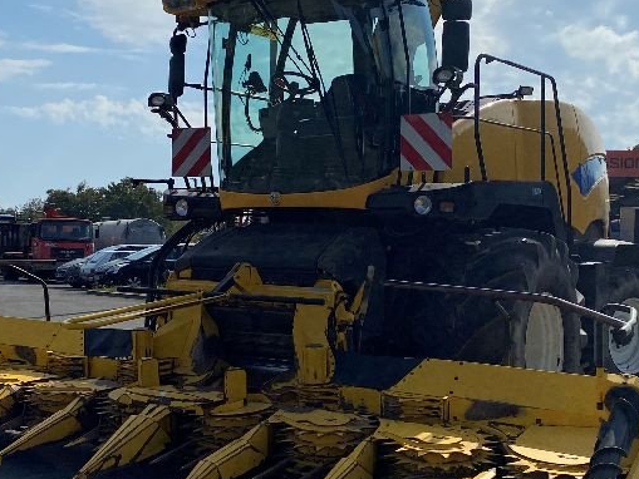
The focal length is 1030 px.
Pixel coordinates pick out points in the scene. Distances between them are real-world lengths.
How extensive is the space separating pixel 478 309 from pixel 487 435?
5.09 ft

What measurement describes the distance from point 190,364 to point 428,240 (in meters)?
1.93

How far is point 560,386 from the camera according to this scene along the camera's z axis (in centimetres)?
528

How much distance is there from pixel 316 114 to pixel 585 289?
305 cm

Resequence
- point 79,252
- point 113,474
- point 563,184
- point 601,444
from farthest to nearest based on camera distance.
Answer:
1. point 79,252
2. point 563,184
3. point 113,474
4. point 601,444

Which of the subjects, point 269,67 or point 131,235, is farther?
point 131,235

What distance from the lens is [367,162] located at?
280 inches

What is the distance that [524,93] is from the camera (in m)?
8.74

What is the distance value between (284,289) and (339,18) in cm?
202

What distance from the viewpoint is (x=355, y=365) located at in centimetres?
596

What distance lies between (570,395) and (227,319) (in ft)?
7.83

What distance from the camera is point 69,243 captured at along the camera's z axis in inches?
1373

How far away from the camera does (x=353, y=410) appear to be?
5818mm

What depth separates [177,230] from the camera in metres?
8.44

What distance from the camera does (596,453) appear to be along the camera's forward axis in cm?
471

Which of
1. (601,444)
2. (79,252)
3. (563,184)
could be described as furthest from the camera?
(79,252)

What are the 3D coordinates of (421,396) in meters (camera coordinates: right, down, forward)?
(0.55, 0.85, 5.56)

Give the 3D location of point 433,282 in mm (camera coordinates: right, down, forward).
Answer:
(796, 300, 7152)

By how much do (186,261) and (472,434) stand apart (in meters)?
2.57

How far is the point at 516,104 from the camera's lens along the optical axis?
849 centimetres

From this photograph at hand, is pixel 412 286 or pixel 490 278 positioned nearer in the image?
pixel 412 286

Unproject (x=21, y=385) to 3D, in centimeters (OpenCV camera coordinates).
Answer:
(-194, 95, 680)

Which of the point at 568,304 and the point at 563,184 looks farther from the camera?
the point at 563,184
